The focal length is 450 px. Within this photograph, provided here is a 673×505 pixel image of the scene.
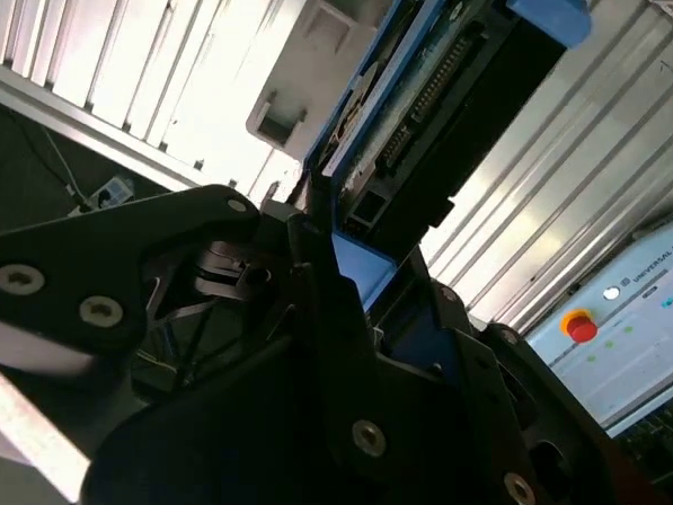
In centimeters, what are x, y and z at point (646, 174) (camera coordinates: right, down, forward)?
(32.5, -8.2, 47.0)

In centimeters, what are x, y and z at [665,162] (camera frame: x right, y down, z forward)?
(34.1, -9.3, 46.4)

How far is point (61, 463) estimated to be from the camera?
6.0cm

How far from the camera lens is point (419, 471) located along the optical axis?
70 mm

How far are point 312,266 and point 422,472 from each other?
0.150ft

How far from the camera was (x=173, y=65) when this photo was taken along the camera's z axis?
420 mm

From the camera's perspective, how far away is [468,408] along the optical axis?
0.082 meters

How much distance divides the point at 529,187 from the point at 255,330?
0.445 m

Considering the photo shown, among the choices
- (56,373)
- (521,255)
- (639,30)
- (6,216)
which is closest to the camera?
(56,373)

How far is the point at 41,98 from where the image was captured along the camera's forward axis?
43.3 cm

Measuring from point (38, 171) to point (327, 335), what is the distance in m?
1.554

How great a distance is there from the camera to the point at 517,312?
1.836 feet

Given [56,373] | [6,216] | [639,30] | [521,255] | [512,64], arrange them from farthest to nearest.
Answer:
[6,216] > [521,255] > [639,30] > [512,64] > [56,373]

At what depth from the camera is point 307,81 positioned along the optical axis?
416mm

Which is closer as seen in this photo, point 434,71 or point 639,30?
point 434,71

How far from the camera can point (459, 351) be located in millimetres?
96

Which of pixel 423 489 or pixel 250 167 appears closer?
pixel 423 489

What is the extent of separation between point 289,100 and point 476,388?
0.387 metres

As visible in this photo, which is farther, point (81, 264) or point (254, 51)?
point (254, 51)

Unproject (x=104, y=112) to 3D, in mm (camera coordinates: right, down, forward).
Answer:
(-233, -141, 441)

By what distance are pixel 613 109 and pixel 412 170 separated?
42.4 cm

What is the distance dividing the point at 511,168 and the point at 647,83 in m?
0.142

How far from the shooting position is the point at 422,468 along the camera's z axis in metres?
0.071
